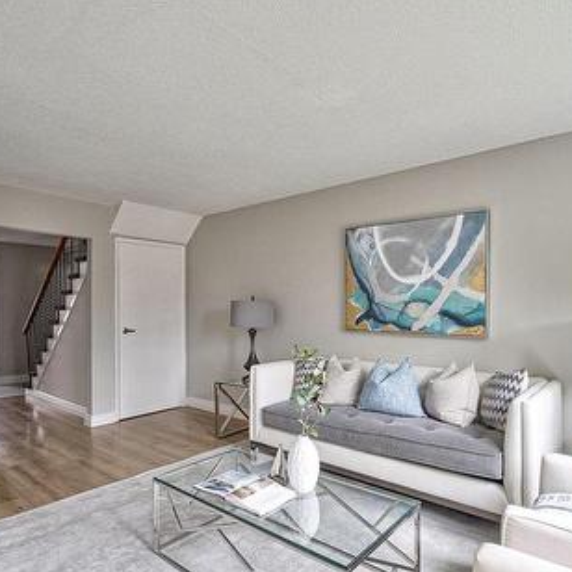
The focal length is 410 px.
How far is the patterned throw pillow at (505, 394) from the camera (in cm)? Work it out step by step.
Edges: (523, 368), (490, 428)
Real size: about 41.7 cm
Size in the image = sqrt((523 - 490)^2 + (428 - 368)^2) = 68 px
Distance = focal length * real size / size in the image = 410 * 41.7 / 68 = 251.4 cm
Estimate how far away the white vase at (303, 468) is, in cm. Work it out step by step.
Edges: (303, 435), (303, 494)
Real size: about 28.1 cm
Size in the image = 494 - 435 = 59 px
Distance = focal length * real size / size in the image = 410 * 28.1 / 59 = 195.3 cm
